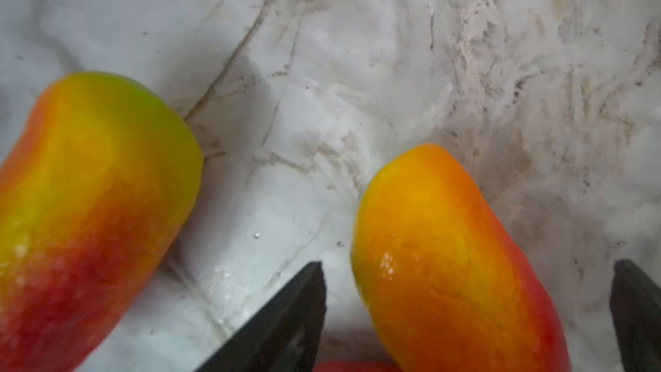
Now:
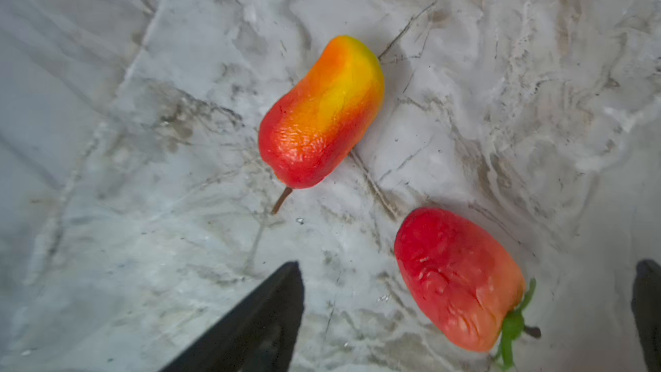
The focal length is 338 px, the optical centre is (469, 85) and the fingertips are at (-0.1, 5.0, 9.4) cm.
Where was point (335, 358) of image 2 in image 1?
out of view
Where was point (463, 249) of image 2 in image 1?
out of view
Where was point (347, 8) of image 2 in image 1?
[144, 6]
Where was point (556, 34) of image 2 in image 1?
out of view
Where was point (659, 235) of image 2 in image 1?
out of view
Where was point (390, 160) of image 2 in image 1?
[249, 277]
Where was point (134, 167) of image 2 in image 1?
out of view
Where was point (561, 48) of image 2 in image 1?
[559, 6]
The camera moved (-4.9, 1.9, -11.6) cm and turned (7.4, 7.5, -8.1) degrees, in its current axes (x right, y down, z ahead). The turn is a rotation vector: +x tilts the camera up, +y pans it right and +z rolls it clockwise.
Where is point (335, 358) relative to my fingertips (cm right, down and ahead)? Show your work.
Match in image 1: out of view, so can't triangulate
Estimated depth: about 18.4 cm
Right of the camera: about -7.3 cm
Down from the camera: about 14.0 cm
Offset = (right, down, depth) - fingertips = (-7.3, 14.0, 18.4) - (-0.1, 5.0, 9.4) = (-7.2, 9.0, 9.0) cm
Between the fingers? no
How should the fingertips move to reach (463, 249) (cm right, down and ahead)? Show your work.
Match in image 1: out of view, so can't triangulate
Estimated depth: about 17.3 cm
Right of the camera: about -0.3 cm
Down from the camera: about 7.8 cm
Offset = (right, down, depth) - fingertips = (-0.3, 7.8, 17.3) - (-0.1, 5.0, 9.4) = (-0.2, 2.8, 7.9) cm
Between the fingers? no
